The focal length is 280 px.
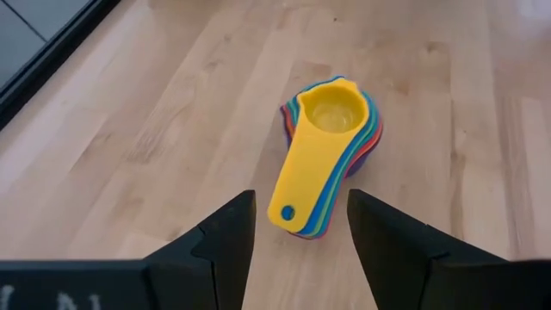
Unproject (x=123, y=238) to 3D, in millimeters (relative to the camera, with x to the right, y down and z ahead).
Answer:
(-142, 74, 255)

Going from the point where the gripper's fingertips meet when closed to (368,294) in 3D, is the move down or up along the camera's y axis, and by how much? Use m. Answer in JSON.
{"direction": "down", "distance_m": 0.091}

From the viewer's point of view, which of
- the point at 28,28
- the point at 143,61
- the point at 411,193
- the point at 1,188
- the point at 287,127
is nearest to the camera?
the point at 287,127

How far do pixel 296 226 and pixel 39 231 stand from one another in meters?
0.249

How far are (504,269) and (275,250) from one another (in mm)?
216

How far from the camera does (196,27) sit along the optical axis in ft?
1.299

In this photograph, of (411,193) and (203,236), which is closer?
(203,236)

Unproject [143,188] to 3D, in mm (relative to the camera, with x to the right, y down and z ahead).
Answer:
(-135, 31, 278)

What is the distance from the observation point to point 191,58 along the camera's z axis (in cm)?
36.5

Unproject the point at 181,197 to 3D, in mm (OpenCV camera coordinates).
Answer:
(-94, 39, 271)

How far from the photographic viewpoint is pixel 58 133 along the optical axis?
12.42 inches

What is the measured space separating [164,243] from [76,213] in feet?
0.320

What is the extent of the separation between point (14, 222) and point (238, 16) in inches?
14.13

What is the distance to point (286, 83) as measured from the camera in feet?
1.104

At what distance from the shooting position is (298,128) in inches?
8.63

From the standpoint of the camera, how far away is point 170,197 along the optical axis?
27.2 cm

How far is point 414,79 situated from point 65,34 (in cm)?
46.0

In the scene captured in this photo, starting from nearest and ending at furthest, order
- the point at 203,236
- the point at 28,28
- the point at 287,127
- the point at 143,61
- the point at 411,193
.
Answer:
the point at 203,236 → the point at 287,127 → the point at 411,193 → the point at 143,61 → the point at 28,28

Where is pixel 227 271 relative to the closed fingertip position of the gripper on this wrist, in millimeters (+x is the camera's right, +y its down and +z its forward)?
(-22, 9, -41)

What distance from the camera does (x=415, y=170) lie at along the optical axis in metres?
0.274

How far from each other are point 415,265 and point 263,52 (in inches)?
13.56

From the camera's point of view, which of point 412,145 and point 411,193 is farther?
point 412,145

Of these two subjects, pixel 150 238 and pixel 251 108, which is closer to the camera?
pixel 150 238

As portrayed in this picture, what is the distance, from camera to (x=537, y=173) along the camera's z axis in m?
0.266

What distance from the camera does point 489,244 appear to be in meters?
0.237

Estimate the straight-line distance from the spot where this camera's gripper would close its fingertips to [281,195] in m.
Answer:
0.093

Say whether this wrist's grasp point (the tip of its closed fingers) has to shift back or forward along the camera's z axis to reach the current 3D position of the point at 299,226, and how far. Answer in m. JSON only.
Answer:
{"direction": "forward", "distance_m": 0.088}
